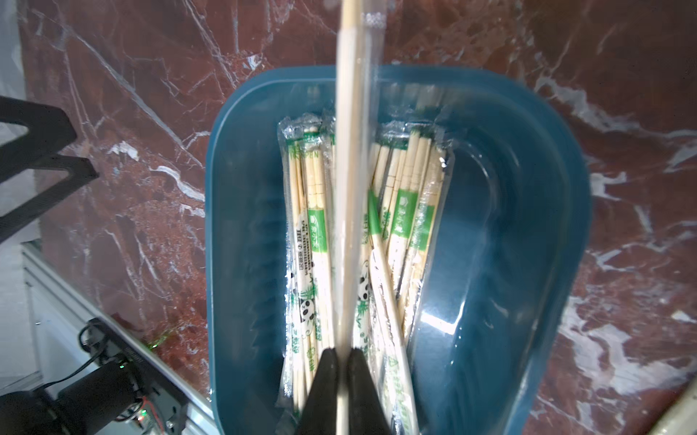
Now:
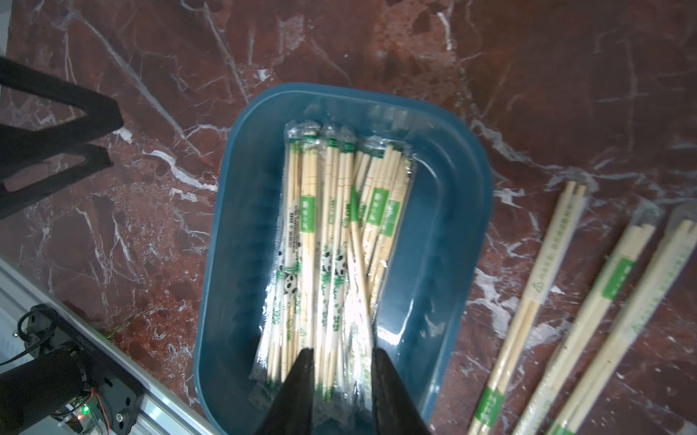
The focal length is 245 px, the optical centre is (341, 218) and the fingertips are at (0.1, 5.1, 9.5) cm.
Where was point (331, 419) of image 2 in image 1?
out of view
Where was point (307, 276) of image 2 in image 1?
[324, 300]
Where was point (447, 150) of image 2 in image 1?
[499, 129]
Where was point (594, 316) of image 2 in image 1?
out of view
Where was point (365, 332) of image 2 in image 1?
[400, 363]
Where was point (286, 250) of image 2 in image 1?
[297, 273]
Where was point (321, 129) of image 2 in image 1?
[323, 123]
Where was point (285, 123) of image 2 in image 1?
[278, 122]
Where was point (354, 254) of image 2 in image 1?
[379, 273]
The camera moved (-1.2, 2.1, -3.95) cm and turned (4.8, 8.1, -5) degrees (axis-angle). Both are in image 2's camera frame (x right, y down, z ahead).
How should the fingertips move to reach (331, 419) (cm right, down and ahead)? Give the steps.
In image 1: out of view, so can't triangulate
Depth: about 20.9 cm
Right of the camera: about -0.8 cm
Down from the camera: about 16.0 cm
Offset = (right, down, depth) - fingertips = (-0.8, 16.0, 20.9) - (0.1, 5.1, 9.5) = (-0.9, 10.9, 11.4) cm
If I closed now, would that point be between the fingertips? no
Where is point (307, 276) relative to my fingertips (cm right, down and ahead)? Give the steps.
In image 1: (324, 300)
Lens distortion: small
With the camera's turn undone = (324, 300) rotated by (-4.8, -8.1, 5) degrees = (279, 322)
Disparity in y = 322 - 276 = 46 px
Pixels from centre = 322 - 218 = 104 px
Depth = (focal length * move down - pixels from centre * move ahead) / disparity = (245 * 2.1 - 104 * (-3.95)) / 46 = (514.5 - (-410.8)) / 46 = 925.3 / 46 = 20.1 cm
Right of the camera: about -2.8 cm
Down from the camera: about 4.4 cm
Offset = (right, down, depth) - fingertips = (-2.8, 4.4, 20.1) - (0.1, 5.1, 9.5) = (-2.9, -0.7, 10.6) cm
If I closed now, would that point be between the fingertips? no
